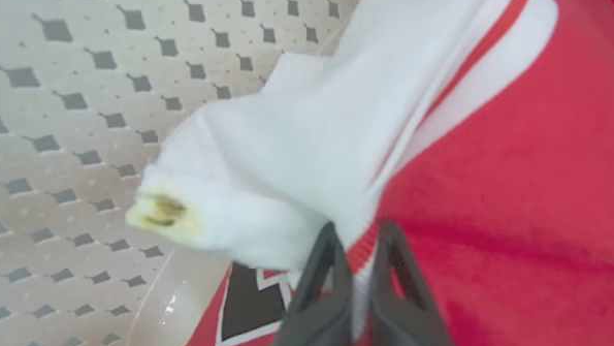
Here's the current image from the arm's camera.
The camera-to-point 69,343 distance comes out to 21 cm.
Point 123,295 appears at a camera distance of 23 cm.
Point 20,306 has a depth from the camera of 19 cm.
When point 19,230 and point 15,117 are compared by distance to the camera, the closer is point 15,117.
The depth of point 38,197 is 17 cm.
